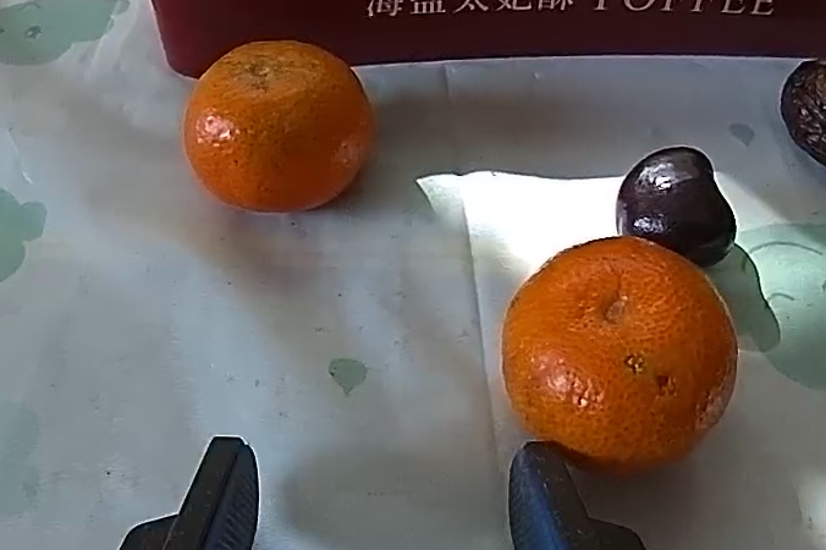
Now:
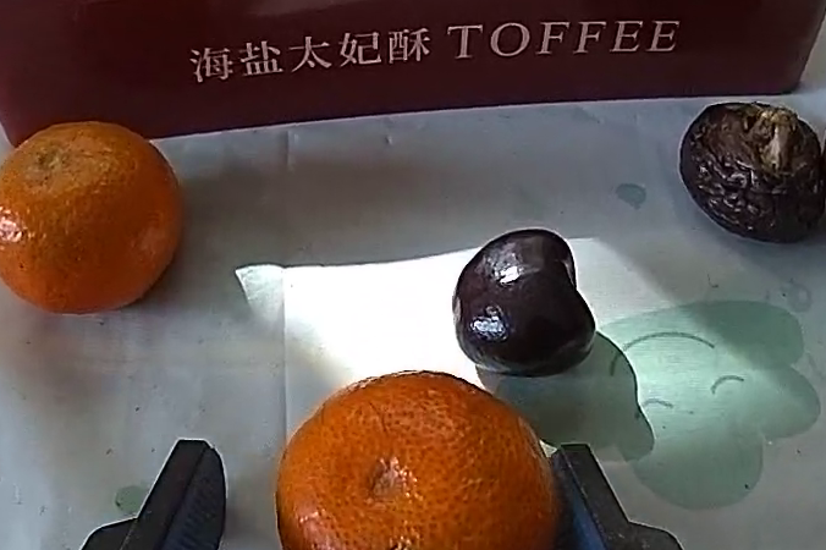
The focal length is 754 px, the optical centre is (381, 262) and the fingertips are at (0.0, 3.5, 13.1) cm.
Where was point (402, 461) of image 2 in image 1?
[629, 291]
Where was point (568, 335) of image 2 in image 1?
[713, 235]
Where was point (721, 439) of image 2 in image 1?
out of view
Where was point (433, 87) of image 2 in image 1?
[572, 34]
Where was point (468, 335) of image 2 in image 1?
[633, 231]
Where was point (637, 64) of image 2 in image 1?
[741, 25]
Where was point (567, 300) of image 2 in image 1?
[714, 204]
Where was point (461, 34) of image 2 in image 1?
out of view
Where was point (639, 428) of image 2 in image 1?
[767, 318]
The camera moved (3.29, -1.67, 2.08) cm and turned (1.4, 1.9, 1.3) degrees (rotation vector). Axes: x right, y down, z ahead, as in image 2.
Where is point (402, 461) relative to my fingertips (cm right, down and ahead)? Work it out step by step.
In image 1: (629, 291)
Lens distortion: small
Without the rotation = (629, 291) rotated by (-1.4, -1.9, -1.3) degrees = (603, 304)
Disparity in x = 603 - 402 = 201 px
Pixels from centre = 603 - 381 = 222 px
Depth = (focal length * move right - pixels from centre * move ahead) / disparity = (754 * 3.29 - 222 * 2.08) / 201 = (2480.66 - 461.76) / 201 = 2018.9 / 201 = 10.0 cm
Right of the camera = (x - centre x) * depth / focal length = (402 - 381) * 10.0 / 754 = 0.3 cm
Down from the camera = (y - centre y) * depth / focal length = (461 - 262) * 10.0 / 754 = 2.6 cm
From the fingertips = (right, down, depth) - fingertips = (0.3, 2.6, 10.0) - (0.0, 3.5, 13.1) = (0.3, -0.9, -3.1) cm
Would the fingertips close on that exact spot? maybe
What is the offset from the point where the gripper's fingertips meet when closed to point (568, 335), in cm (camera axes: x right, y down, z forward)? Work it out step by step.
In image 1: (713, 235)
Lens distortion: too large to triangulate
Estimated depth ≈ 12.8 cm
Right of the camera = (x - centre x) * depth / focal length = (568 - 381) * 12.8 / 754 = 3.2 cm
Down from the camera = (y - centre y) * depth / focal length = (335 - 262) * 12.8 / 754 = 1.2 cm
From the fingertips = (right, down, depth) - fingertips = (3.2, 1.2, 12.8) - (0.0, 3.5, 13.1) = (3.2, -2.3, -0.3) cm
Would the fingertips close on that exact spot? no
